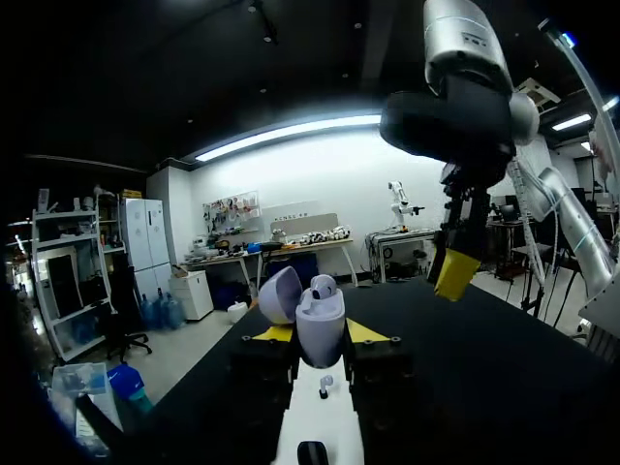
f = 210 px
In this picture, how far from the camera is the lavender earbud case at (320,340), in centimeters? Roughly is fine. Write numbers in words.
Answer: nine centimetres
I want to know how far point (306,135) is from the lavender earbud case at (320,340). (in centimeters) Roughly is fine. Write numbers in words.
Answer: three hundred fifty-two centimetres
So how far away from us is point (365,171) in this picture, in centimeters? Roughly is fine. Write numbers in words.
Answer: three hundred two centimetres
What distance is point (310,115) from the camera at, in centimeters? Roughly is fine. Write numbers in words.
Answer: two hundred sixty-four centimetres
